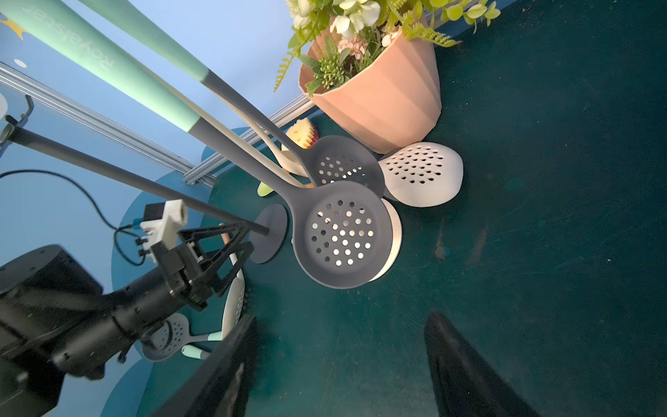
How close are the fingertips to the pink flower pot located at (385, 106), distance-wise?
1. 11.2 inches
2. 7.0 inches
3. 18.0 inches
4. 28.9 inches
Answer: 1
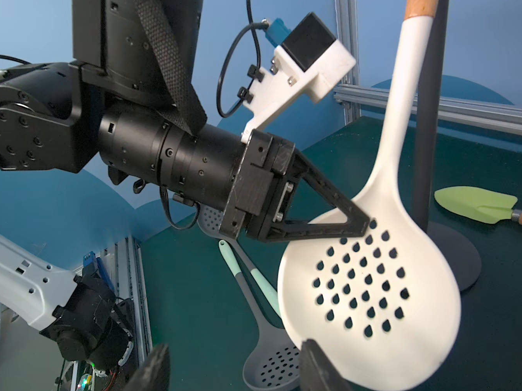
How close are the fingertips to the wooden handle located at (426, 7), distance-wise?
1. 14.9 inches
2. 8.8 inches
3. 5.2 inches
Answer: 2
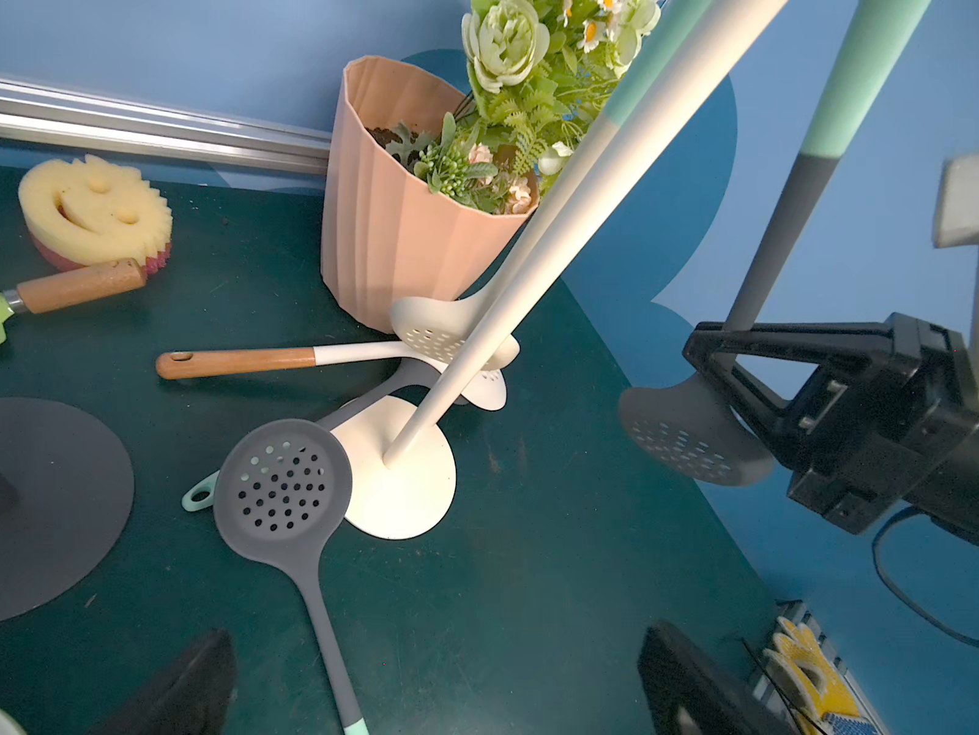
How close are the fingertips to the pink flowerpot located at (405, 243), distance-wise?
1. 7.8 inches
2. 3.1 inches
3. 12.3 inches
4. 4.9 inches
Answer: 3
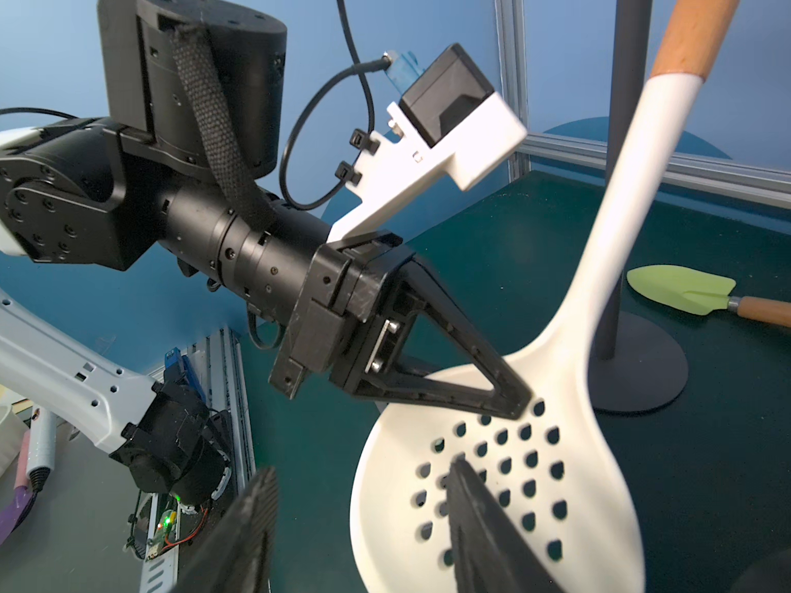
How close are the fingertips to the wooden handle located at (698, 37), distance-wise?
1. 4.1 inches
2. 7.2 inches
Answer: 2
